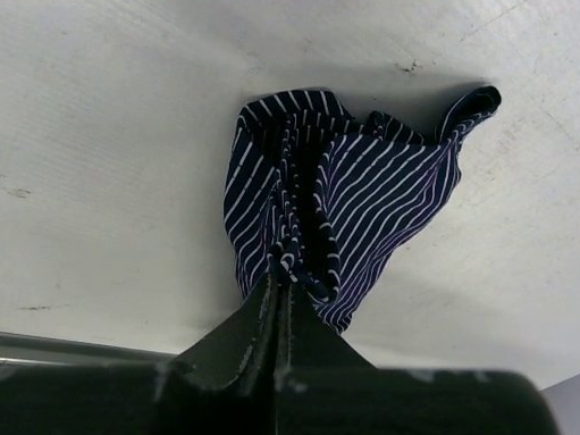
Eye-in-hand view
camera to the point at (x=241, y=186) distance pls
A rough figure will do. 21 centimeters, roughly.
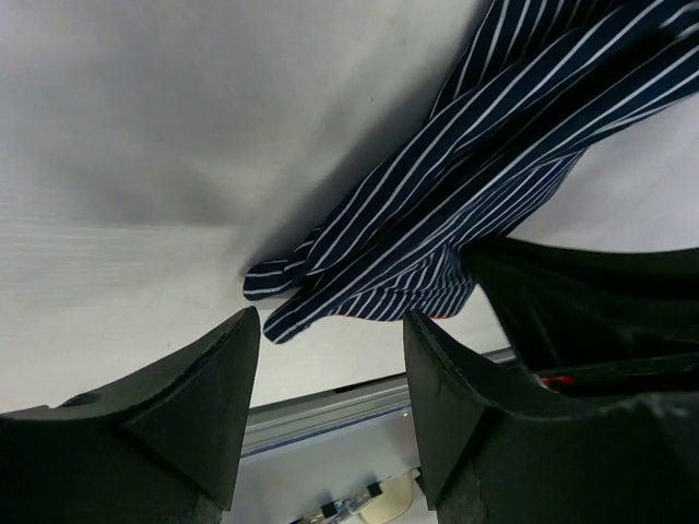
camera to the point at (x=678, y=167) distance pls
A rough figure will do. 31 centimeters, roughly.
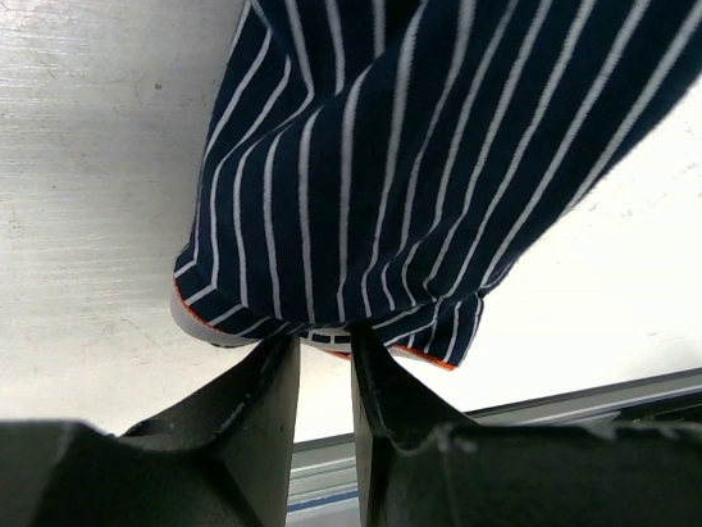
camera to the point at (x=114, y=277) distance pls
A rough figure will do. 13 centimeters, roughly.
